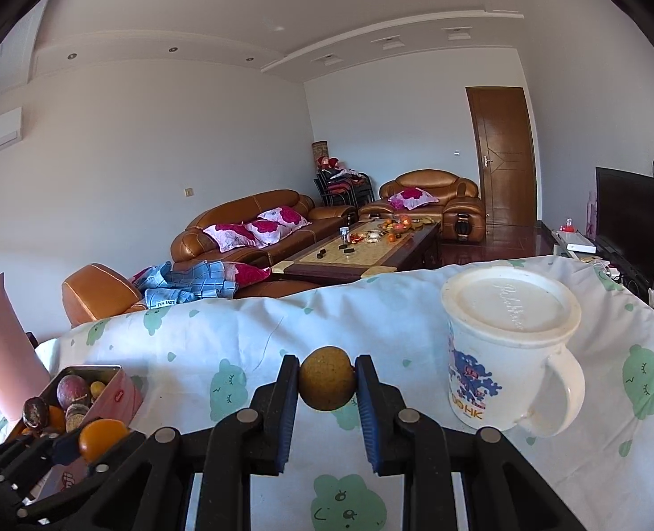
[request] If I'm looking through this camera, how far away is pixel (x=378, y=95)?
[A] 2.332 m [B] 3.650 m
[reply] B
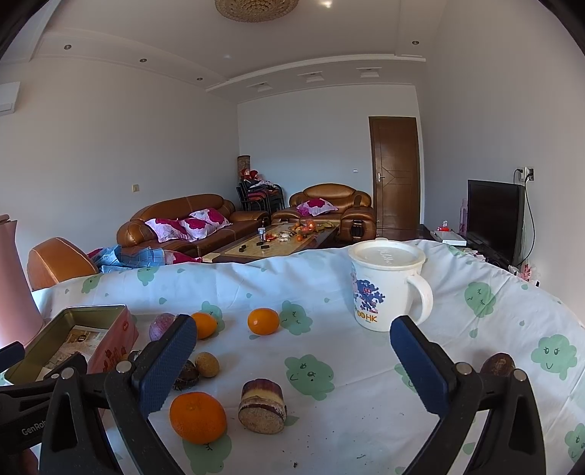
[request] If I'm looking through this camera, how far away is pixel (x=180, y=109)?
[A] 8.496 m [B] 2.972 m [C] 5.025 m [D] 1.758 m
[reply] B
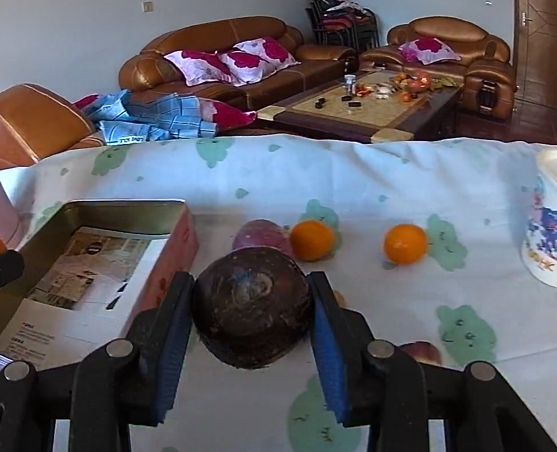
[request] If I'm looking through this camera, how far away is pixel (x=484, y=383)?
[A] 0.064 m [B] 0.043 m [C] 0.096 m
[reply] A
